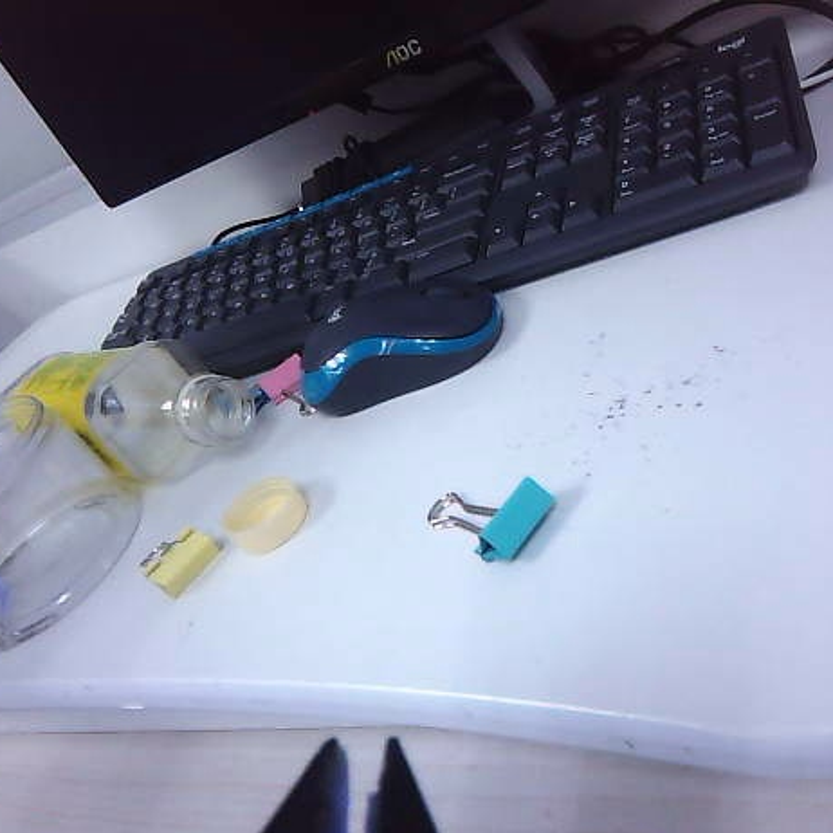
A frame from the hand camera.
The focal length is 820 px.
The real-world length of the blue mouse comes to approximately 9.0 centimeters.
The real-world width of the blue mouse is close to 4.5 centimeters.
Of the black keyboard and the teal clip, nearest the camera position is the teal clip.
